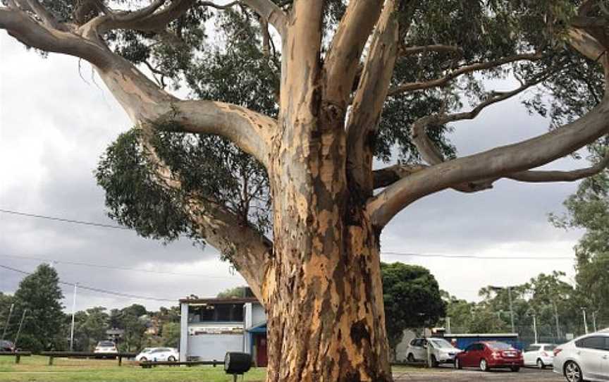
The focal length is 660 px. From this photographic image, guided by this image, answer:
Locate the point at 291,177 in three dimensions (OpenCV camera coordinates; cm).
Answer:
(-18, -18, 903)

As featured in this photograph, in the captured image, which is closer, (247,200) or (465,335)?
(247,200)

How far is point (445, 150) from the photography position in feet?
49.0

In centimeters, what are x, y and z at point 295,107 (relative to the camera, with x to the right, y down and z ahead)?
(-12, -116, 923)

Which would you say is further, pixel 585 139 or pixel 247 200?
pixel 247 200

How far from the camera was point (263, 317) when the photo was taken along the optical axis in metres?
44.3

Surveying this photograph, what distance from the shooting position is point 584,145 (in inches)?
360

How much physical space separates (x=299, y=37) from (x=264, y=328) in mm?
34886

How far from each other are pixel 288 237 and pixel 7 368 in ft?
56.6

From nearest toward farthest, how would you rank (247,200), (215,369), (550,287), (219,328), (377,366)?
1. (377,366)
2. (247,200)
3. (215,369)
4. (219,328)
5. (550,287)

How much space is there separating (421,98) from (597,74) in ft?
12.0

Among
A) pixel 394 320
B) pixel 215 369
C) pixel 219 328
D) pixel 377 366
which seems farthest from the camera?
pixel 219 328

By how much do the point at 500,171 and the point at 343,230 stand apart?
2244 mm

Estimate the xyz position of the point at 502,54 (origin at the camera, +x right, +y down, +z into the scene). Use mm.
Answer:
(4163, -2862, 13938)

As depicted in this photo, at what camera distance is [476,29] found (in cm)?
894

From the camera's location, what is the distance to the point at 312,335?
27.1ft

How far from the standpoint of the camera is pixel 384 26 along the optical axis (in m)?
9.77

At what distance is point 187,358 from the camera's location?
4356cm

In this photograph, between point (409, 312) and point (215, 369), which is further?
point (409, 312)

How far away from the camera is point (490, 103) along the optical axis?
15.0 metres

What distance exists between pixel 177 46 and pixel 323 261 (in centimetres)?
877

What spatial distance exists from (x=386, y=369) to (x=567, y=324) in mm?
67100

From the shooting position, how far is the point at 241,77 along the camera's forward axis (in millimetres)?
12586
